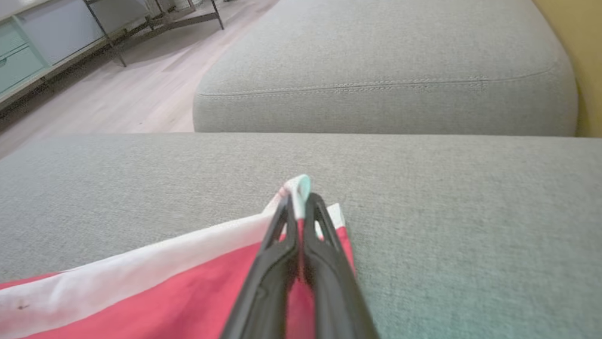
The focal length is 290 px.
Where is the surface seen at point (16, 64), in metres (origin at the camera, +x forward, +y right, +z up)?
(1.656, -1.668, 0.616)

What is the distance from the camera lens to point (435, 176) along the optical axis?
0.614 feet

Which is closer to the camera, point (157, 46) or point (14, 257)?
point (14, 257)

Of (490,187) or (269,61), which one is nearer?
(490,187)

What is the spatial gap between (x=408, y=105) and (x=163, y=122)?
42.81 inches

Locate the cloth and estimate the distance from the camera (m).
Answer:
[111, 317], 0.133 m

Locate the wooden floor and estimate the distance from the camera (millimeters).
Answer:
(124, 89), 1630 millimeters

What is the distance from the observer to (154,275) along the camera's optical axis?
0.144 m

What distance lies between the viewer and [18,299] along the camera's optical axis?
0.142 meters

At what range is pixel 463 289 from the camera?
125mm

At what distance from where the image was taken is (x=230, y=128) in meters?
0.468

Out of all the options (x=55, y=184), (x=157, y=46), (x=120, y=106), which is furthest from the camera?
(x=157, y=46)

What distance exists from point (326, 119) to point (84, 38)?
2388 mm

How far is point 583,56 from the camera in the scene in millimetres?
355

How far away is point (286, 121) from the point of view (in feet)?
1.411

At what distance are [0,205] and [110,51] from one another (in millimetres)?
2723

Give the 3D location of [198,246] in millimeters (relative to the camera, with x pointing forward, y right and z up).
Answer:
(149, -53, -39)

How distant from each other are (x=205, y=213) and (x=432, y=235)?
0.467 feet

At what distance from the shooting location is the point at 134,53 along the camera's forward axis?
2.175 meters
